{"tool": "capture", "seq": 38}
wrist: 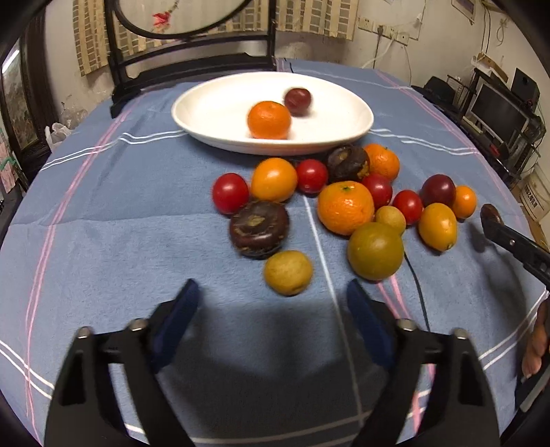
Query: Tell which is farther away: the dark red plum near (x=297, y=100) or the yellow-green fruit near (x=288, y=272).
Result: That would be the dark red plum.
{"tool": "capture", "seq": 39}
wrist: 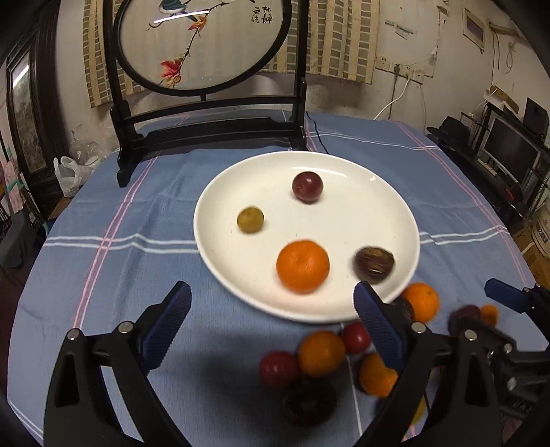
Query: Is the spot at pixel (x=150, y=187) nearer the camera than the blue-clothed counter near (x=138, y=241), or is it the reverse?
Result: The blue-clothed counter near (x=138, y=241).
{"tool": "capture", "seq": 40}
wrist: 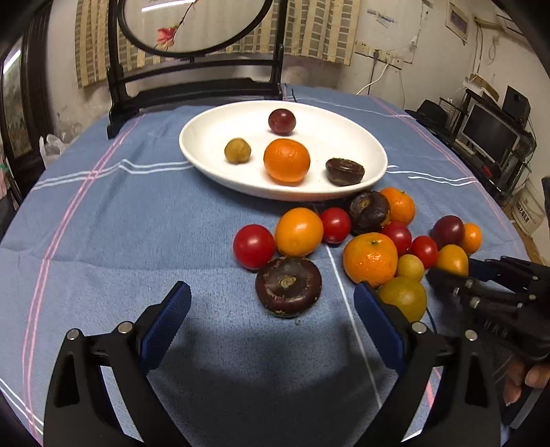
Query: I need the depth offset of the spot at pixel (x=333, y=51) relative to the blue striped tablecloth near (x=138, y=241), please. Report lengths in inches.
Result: The gap is 21.9 inches.
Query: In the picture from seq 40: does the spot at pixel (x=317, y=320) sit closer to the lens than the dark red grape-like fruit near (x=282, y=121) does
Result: Yes
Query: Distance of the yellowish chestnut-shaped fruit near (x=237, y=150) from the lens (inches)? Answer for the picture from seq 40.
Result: About 8.6 inches from the camera.
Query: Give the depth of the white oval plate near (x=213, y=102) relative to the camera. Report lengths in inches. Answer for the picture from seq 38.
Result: Depth: 10.6 inches.
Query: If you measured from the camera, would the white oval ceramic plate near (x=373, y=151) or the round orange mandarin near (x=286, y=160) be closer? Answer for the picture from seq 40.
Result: It looks like the round orange mandarin is nearer.
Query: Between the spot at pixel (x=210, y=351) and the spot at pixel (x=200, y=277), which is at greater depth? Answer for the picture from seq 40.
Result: My answer is the spot at pixel (x=200, y=277).
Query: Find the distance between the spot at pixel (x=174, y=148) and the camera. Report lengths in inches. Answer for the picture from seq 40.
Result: It's about 10.0 inches away.
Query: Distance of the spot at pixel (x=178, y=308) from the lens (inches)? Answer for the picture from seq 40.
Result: The spot at pixel (x=178, y=308) sits about 3.7 inches away.
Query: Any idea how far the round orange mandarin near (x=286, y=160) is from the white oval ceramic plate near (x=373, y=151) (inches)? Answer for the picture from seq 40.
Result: I'd say 5.5 inches.
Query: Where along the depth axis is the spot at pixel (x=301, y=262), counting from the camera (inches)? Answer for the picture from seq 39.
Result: I'd say 6.7 inches.
